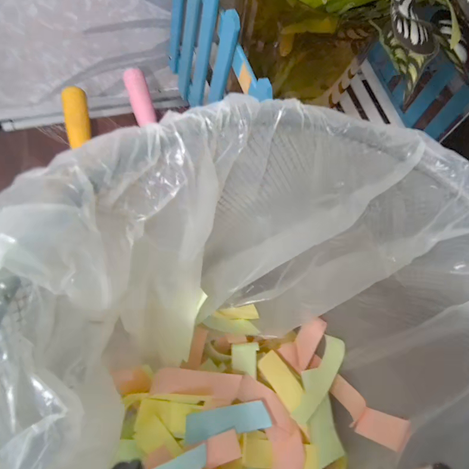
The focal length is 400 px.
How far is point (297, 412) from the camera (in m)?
0.32
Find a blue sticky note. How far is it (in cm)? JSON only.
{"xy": [245, 416], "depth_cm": 30.4}
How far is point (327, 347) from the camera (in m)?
0.33
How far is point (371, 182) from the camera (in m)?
0.19
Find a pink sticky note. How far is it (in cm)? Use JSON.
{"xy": [384, 429], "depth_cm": 27.9}
